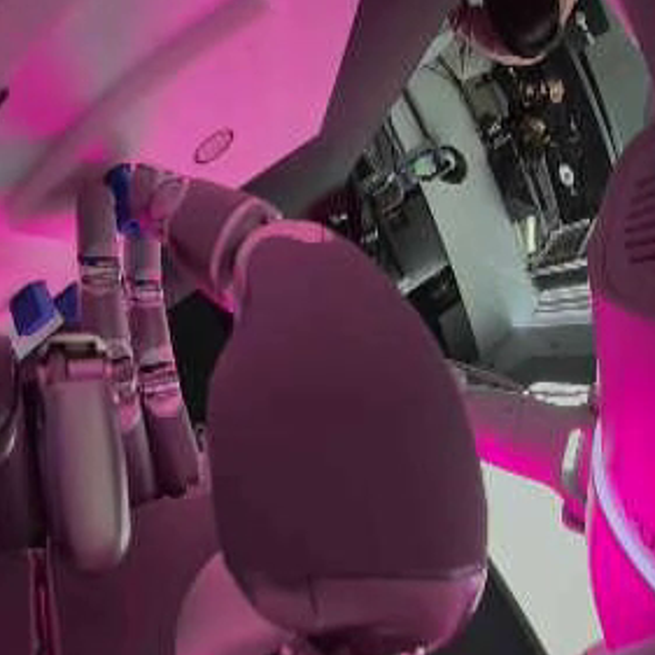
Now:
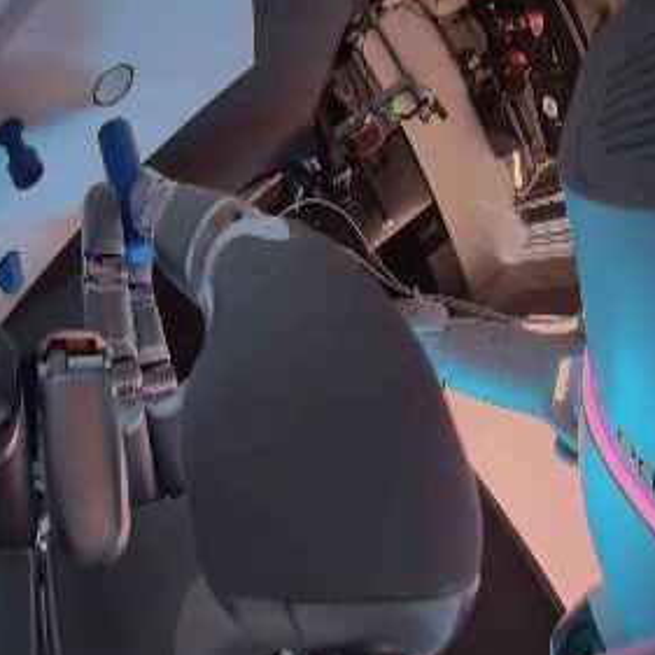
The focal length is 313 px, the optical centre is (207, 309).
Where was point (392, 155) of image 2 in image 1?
[411, 214]
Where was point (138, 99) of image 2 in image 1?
[228, 161]
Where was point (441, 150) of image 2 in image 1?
[458, 212]
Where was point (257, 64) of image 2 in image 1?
[320, 133]
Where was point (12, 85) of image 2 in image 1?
[134, 129]
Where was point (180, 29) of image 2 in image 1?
[276, 100]
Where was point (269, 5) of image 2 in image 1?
[345, 85]
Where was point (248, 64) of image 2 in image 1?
[313, 133]
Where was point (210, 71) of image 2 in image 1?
[285, 137]
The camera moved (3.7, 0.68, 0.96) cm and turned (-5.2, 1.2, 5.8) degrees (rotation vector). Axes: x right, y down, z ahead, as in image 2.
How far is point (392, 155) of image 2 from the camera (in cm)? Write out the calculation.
Same point in image 1: (411, 214)
Lens distortion: too large to triangulate
Depth ≈ 124.2 cm
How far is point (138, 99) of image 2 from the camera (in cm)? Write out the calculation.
Same point in image 1: (228, 161)
Lens distortion: too large to triangulate
Depth ≈ 15.7 cm
